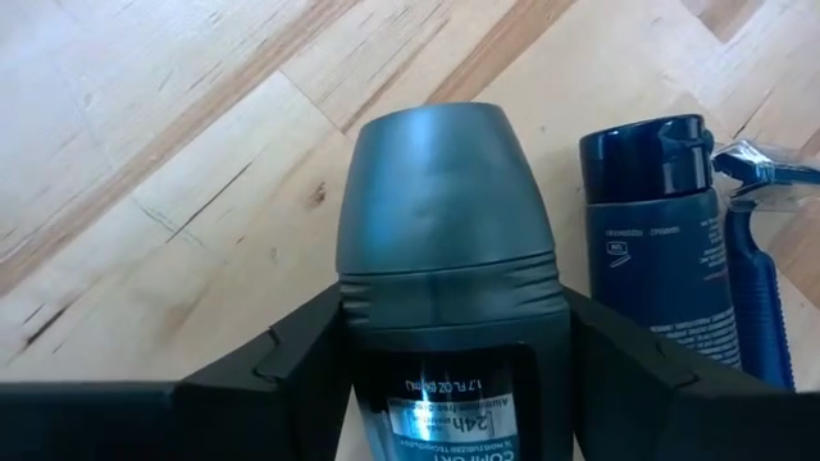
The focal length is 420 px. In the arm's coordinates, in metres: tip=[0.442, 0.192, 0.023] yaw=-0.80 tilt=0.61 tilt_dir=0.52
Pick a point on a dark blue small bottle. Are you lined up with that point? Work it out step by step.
Dark blue small bottle: at (654, 237)
Going straight down, the gripper lands at: (450, 306)
Gap right in the picture: about 0.039 m
Gap up in the picture: about 0.013 m
Picture right, in the arm's axes = (cos(yaw), sin(yaw)) = (cos(-0.80), sin(-0.80)) = (0.697, -0.717)
Picture up, in the arm's axes = (-sin(yaw), cos(yaw)) = (0.717, 0.697)
Move = gap right * picture right + gap up * picture up = 0.039 * (0.697, -0.717) + 0.013 * (0.717, 0.697) = (0.037, -0.019) m
Goal = tip + move = (0.442, 0.192) + (0.037, -0.019) = (0.479, 0.173) m
Distance to move = sqrt(0.037^2 + (-0.019)^2) = 0.042 m
Lined up (within 0.02 m)? 0.042 >= 0.02, so no
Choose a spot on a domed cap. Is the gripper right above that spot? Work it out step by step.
Domed cap: at (443, 192)
Going straight down, the gripper lands at: (450, 306)
Gap right in the picture: about -0.011 m
Gap up in the picture: about 0.018 m
Picture right, in the arm's axes = (cos(yaw), sin(yaw)) = (cos(-0.80), sin(-0.80)) = (0.697, -0.717)
Picture up, in the arm's axes = (-sin(yaw), cos(yaw)) = (0.717, 0.697)
Move = gap right * picture right + gap up * picture up = -0.011 * (0.697, -0.717) + 0.018 * (0.717, 0.697) = (0.005, 0.020) m
Goal = tip + move = (0.442, 0.192) + (0.005, 0.020) = (0.447, 0.212) m
Distance to move = sqrt(0.005^2 + 0.020^2) = 0.021 m
Lined up (within 0.02 m)? 0.021 >= 0.02, so no
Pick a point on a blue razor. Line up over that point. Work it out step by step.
Blue razor: at (756, 277)
Going straight down, the gripper lands at: (450, 306)
Gap right in the picture: about 0.084 m
Gap up in the picture: about 0.008 m
Picture right, in the arm's axes = (cos(yaw), sin(yaw)) = (cos(-0.80), sin(-0.80)) = (0.697, -0.717)
Picture up, in the arm's axes = (-sin(yaw), cos(yaw)) = (0.717, 0.697)
Move = gap right * picture right + gap up * picture up = 0.084 * (0.697, -0.717) + 0.008 * (0.717, 0.697) = (0.064, -0.055) m
Goal = tip + move = (0.442, 0.192) + (0.064, -0.055) = (0.506, 0.137) m
Distance to move = sqrt(0.064^2 + (-0.055)^2) = 0.084 m
Lined up before the move (within 0.02 m)? 0.084 >= 0.02, so no
